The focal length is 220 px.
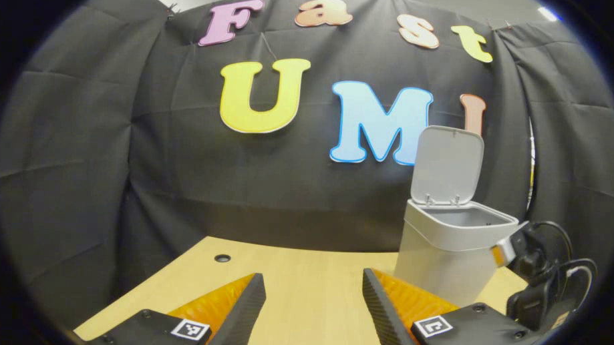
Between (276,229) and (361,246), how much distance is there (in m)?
0.318

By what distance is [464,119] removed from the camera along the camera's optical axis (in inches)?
25.57

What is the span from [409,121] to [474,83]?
0.421 meters

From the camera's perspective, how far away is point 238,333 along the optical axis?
71 millimetres

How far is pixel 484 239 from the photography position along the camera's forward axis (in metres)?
0.256

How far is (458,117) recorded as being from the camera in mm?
650

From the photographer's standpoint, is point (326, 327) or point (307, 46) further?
point (307, 46)

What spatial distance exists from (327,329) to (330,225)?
0.416 metres

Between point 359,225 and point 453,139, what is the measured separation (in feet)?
1.478

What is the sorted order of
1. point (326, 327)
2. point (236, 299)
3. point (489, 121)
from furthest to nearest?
point (489, 121), point (326, 327), point (236, 299)

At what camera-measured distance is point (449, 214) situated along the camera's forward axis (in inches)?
18.09

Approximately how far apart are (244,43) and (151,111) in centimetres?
49.4

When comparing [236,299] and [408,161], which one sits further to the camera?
[408,161]

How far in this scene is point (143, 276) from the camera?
74.0cm

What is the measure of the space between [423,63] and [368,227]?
752 mm

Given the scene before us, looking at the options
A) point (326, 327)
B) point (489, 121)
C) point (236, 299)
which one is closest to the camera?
point (236, 299)

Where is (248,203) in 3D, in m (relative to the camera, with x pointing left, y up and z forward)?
(0.203, -0.123, 0.719)

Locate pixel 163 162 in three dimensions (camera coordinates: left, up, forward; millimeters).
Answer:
(568, 50, 708)

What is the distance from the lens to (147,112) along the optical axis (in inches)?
26.99

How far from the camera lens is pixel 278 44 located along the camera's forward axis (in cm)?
66.7

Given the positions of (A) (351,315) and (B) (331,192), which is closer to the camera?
(A) (351,315)

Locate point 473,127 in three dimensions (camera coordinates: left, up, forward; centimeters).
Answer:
(-63.2, 20.5, 61.8)

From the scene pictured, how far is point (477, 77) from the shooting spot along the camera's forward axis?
61.2cm
